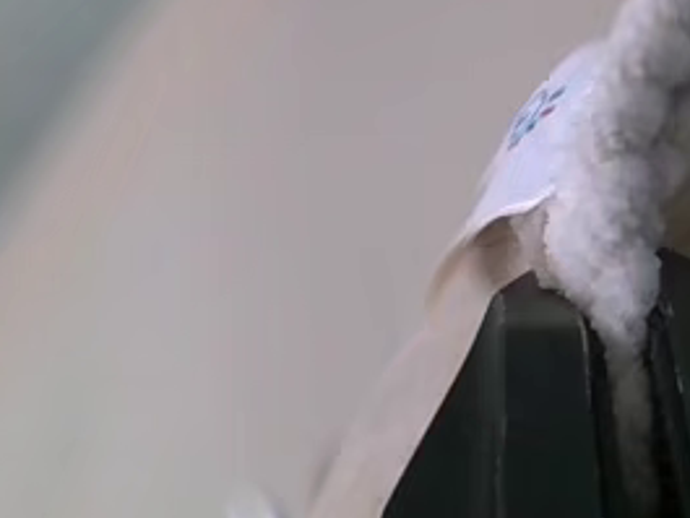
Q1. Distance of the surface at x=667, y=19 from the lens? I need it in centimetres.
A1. 9.0 cm

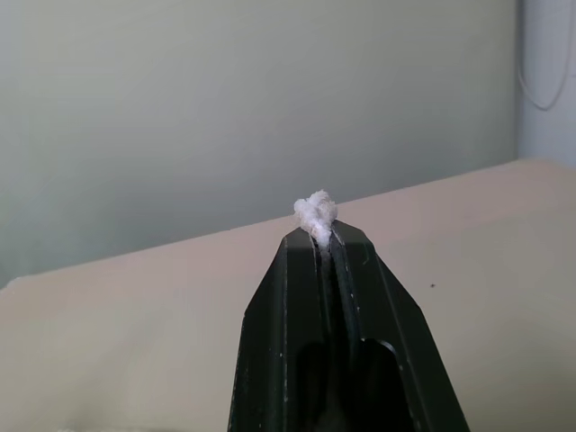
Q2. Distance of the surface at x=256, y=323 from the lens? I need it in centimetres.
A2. 6.4 cm

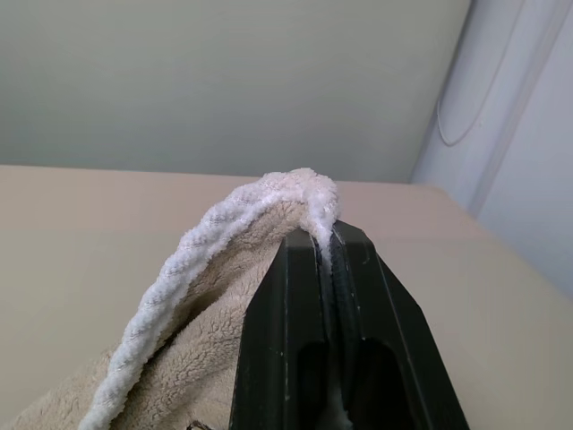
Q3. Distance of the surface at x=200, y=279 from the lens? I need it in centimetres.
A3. 9.5 cm

